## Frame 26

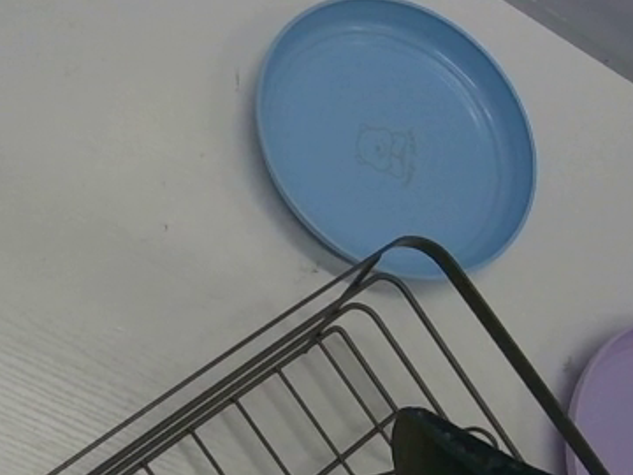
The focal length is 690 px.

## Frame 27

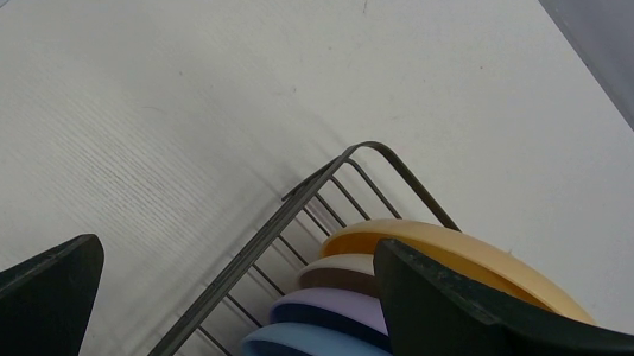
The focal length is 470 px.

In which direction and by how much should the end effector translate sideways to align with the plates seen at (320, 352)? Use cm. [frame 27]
Right by 3.7cm
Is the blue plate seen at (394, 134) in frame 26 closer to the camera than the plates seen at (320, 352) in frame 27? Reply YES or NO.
NO
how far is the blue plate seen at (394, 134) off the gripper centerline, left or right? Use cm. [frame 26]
Right by 12.4cm
